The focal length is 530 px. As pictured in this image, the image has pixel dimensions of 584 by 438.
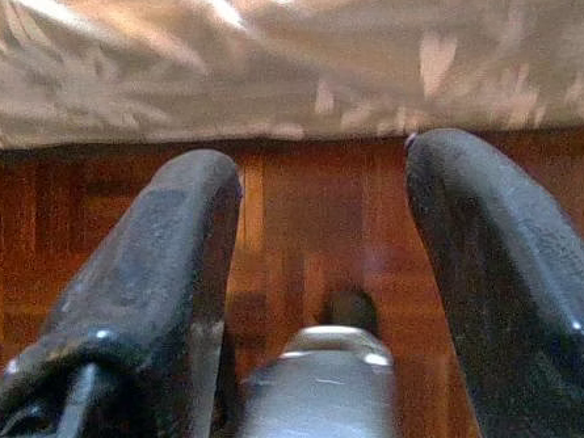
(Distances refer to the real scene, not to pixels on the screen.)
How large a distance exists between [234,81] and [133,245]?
35.0 cm

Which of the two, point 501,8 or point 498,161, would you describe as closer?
point 498,161

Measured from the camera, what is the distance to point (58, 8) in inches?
12.31

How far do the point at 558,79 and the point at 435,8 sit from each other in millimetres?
168

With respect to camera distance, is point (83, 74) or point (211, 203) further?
point (83, 74)

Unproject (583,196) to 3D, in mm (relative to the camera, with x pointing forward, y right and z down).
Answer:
(650, 372, -29)

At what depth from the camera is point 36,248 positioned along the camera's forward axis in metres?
0.78

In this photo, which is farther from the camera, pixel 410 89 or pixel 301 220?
pixel 301 220

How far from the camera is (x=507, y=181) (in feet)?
0.23

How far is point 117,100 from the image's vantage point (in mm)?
434

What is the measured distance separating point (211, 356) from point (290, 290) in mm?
639

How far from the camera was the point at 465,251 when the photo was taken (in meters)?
0.07

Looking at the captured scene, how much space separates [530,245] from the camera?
60 mm

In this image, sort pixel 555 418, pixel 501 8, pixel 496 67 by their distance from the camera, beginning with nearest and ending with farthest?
1. pixel 555 418
2. pixel 501 8
3. pixel 496 67

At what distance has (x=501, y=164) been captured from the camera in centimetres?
7.6

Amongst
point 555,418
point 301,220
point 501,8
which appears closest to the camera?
point 555,418

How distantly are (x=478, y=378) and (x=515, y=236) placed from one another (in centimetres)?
2.4

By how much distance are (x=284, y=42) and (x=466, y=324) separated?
0.30 meters

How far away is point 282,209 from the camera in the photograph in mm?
707

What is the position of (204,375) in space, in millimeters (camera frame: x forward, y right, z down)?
(69, -12, 20)

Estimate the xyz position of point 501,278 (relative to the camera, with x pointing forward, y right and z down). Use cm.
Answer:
(6.4, 2.6, 0.7)

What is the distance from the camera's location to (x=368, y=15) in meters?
0.32

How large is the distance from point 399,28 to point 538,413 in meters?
0.32
